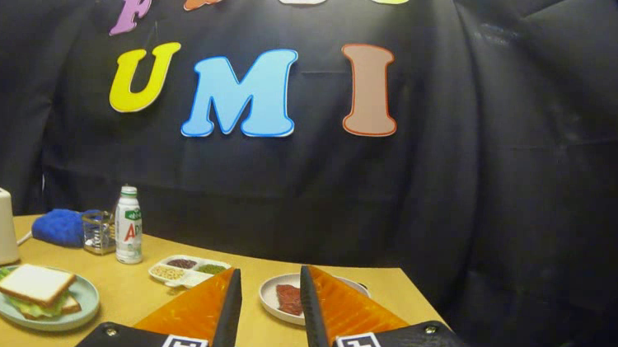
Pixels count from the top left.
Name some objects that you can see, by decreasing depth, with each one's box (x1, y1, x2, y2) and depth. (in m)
colorful letter cutout: [110, 42, 180, 112]; 0.890 m
colorful letter cutout: [180, 49, 298, 137]; 0.756 m
colorful letter cutout: [342, 44, 396, 137]; 0.691 m
glass cup: [81, 209, 115, 255]; 0.542 m
white bottle: [115, 185, 143, 264]; 0.533 m
blue cloth: [31, 209, 83, 248]; 0.516 m
white divided tray: [148, 255, 231, 288]; 0.480 m
white round plate: [259, 273, 371, 326]; 0.435 m
red meat slice: [276, 284, 302, 316]; 0.425 m

